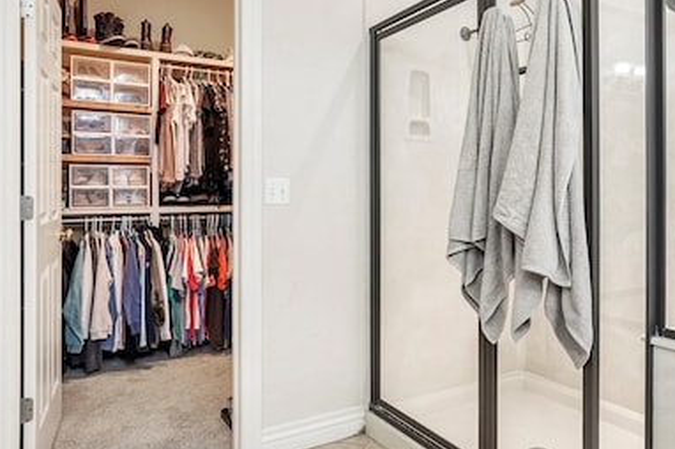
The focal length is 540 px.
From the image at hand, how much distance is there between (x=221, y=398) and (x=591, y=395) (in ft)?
6.98

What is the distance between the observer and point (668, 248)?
161 cm

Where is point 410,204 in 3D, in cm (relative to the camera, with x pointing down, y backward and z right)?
(-9, -232, 32)

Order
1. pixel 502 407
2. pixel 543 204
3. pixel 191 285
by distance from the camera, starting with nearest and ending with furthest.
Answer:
1. pixel 543 204
2. pixel 502 407
3. pixel 191 285

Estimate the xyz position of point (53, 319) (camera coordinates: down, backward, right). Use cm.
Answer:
(40, -246, -120)

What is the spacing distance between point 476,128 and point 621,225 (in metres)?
0.55

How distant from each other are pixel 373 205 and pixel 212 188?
1.91 meters

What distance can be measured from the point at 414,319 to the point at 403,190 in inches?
21.9

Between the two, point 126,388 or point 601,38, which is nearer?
point 601,38

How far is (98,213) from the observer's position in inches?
148

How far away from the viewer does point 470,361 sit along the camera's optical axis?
79.6 inches

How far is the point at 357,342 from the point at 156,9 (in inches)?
123

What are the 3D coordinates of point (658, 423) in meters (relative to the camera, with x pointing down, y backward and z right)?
(0.61, -1.60, 0.99)

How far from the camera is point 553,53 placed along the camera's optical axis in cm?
148

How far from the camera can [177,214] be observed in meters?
4.04

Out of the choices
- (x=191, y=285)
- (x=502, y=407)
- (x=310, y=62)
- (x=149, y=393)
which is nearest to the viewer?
(x=502, y=407)

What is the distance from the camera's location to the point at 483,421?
6.29ft

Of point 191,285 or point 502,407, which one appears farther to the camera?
point 191,285

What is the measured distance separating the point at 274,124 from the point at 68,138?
6.59 feet

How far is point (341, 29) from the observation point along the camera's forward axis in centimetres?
249

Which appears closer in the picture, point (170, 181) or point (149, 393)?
point (149, 393)

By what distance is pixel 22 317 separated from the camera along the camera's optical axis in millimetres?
2010

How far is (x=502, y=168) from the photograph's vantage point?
1.65 metres
